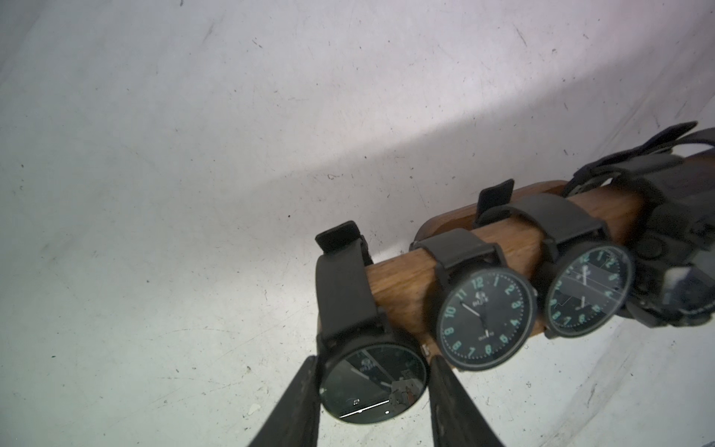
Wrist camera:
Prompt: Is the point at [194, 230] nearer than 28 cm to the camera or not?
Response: yes

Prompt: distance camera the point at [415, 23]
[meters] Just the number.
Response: 0.193

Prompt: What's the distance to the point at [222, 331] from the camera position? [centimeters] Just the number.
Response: 19.9

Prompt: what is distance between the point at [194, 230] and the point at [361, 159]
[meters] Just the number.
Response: 0.139

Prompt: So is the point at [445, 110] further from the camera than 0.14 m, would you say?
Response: yes

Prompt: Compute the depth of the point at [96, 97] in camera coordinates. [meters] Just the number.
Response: 0.180

